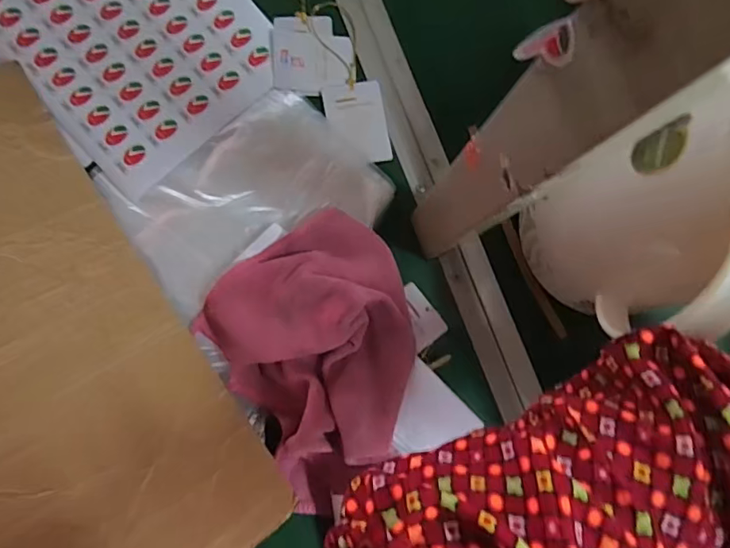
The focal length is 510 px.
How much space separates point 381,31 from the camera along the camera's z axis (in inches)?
18.12

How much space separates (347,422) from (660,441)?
0.726 ft

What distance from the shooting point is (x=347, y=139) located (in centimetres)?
43.9

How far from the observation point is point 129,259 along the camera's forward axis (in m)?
0.413

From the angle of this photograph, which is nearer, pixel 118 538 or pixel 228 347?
pixel 118 538

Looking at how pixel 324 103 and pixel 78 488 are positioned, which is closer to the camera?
pixel 78 488

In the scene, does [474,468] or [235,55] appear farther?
[235,55]

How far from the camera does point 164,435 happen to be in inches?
14.49

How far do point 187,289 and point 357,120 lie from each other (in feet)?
0.670

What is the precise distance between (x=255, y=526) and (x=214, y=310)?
162 millimetres

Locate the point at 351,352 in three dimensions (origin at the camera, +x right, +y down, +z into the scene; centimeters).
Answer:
(-1.0, 6.1, 39.5)

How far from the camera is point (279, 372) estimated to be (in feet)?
1.306

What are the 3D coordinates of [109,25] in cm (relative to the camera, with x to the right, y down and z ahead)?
(-22.1, -21.5, 43.9)

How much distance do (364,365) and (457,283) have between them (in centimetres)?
11.2

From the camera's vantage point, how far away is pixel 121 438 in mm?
358

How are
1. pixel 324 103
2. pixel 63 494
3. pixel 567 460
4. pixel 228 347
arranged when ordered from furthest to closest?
pixel 324 103 → pixel 228 347 → pixel 63 494 → pixel 567 460

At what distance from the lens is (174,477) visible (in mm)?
358

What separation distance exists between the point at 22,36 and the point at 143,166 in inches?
6.04

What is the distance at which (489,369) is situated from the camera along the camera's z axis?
437mm

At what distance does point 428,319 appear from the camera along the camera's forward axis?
434 millimetres

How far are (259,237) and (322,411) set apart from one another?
0.493 feet

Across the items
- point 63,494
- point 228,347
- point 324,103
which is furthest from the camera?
point 324,103

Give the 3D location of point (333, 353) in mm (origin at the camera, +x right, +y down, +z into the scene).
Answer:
(-24, 61, 394)
